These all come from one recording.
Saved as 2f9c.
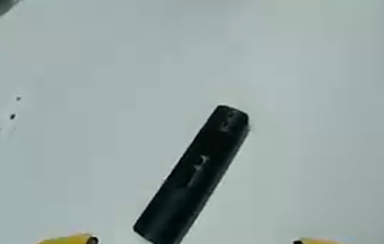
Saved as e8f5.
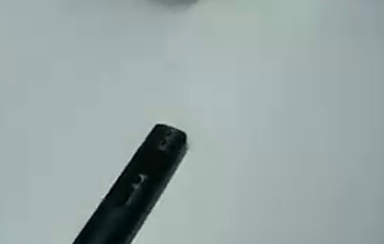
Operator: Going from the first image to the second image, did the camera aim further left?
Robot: no
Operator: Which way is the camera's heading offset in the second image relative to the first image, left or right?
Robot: right
